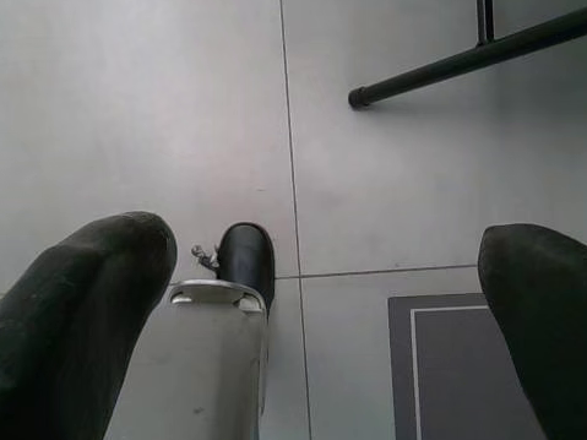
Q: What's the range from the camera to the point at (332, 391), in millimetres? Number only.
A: 636
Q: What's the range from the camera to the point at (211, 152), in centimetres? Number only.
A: 61.3
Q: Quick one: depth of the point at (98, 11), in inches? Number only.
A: 23.6
